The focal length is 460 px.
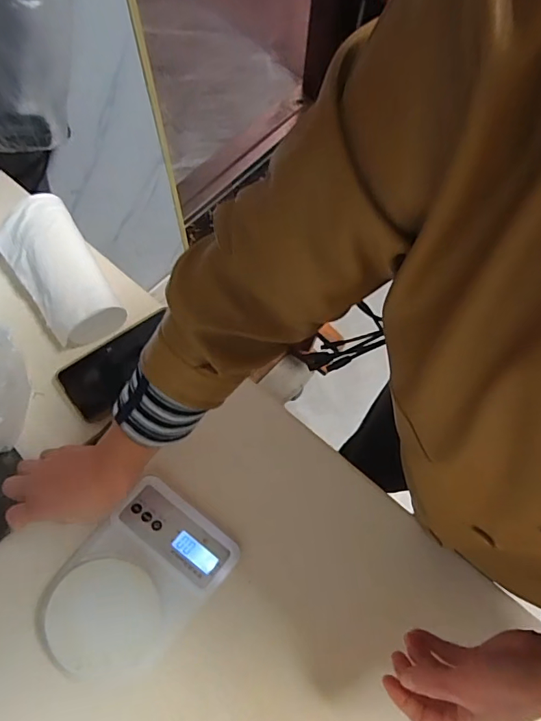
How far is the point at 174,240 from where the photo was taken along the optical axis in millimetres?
1399

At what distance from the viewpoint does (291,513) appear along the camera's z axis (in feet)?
1.698

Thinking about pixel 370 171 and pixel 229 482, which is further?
pixel 229 482

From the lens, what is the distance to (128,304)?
0.579 m

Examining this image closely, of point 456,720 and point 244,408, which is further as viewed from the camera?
point 244,408

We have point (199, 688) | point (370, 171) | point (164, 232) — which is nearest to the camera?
point (370, 171)

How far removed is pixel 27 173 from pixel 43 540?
0.594 metres

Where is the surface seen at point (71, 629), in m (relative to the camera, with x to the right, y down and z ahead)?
(-0.203, 0.276, 0.433)

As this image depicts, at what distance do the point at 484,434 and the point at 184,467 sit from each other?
0.358 metres

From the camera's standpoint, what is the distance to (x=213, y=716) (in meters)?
0.436

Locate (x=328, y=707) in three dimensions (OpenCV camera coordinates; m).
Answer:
(0.062, 0.374, 0.446)

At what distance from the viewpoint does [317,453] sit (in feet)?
1.778

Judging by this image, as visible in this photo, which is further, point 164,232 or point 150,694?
point 164,232

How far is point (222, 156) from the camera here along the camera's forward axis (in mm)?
1790

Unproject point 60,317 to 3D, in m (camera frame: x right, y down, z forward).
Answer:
(-0.248, -0.043, 0.558)

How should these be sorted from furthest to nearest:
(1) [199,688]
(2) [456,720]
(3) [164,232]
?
(3) [164,232] > (1) [199,688] > (2) [456,720]

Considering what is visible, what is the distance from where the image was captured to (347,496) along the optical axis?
526 millimetres

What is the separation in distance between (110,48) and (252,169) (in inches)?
36.69

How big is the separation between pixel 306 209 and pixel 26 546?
1.526 ft

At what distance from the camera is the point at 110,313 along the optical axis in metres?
0.555

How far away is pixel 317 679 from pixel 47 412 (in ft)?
1.437

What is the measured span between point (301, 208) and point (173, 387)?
172mm

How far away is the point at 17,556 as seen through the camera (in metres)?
0.481
